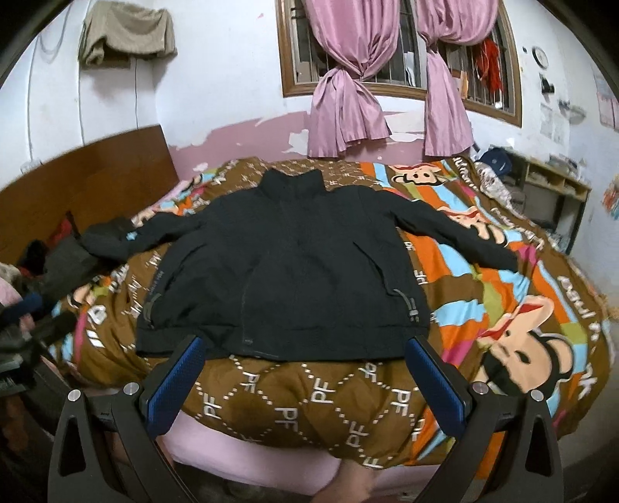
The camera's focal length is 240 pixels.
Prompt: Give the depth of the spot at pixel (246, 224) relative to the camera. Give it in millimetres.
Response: That's 590 mm.

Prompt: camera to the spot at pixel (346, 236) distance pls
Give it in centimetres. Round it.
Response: It's roughly 49 cm from the lens.

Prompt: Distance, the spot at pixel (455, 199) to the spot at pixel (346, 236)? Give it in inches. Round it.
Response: Roughly 28 in.

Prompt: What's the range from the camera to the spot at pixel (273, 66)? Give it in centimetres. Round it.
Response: 102 cm or so.

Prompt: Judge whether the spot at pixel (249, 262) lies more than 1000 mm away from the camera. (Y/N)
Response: N

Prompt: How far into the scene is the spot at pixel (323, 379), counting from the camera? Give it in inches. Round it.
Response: The spot at pixel (323, 379) sits about 11 in away.

